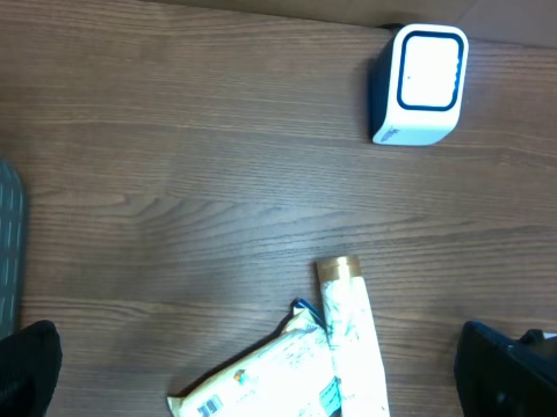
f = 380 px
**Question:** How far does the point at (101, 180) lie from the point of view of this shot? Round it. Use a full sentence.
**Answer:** The range from the camera to the point at (101, 180) is 43 cm.

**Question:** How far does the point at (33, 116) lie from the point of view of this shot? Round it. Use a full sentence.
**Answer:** The range from the camera to the point at (33, 116) is 43 cm.

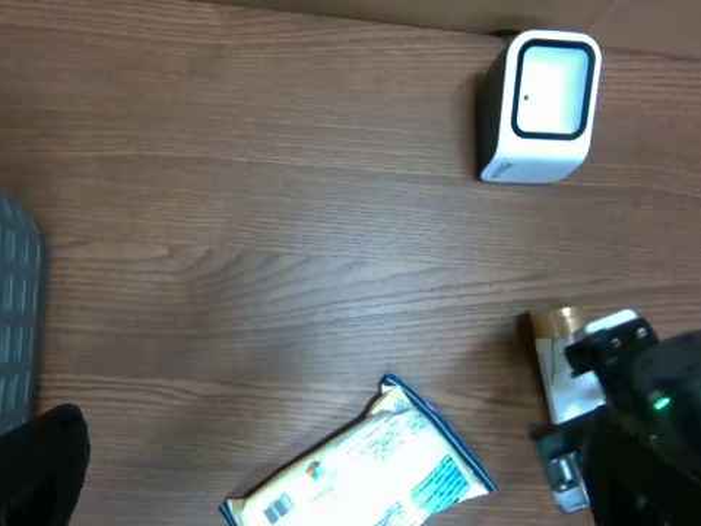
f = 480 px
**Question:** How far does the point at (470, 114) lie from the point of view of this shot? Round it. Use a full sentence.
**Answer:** The range from the camera to the point at (470, 114) is 50 cm.

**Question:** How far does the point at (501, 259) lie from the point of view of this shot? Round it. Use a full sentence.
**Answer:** The range from the camera to the point at (501, 259) is 49 cm.

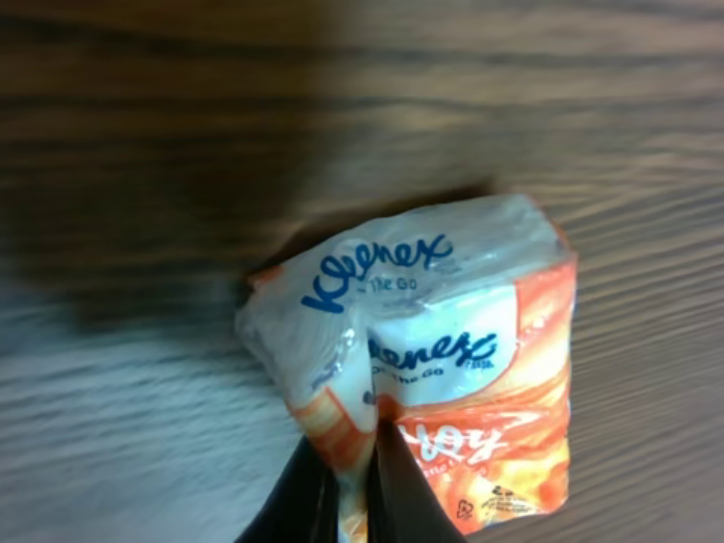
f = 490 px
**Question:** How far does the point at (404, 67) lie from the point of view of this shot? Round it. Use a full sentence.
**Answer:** The range from the camera to the point at (404, 67) is 7 cm.

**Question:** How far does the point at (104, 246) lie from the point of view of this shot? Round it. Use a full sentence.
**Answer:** The range from the camera to the point at (104, 246) is 7 cm.

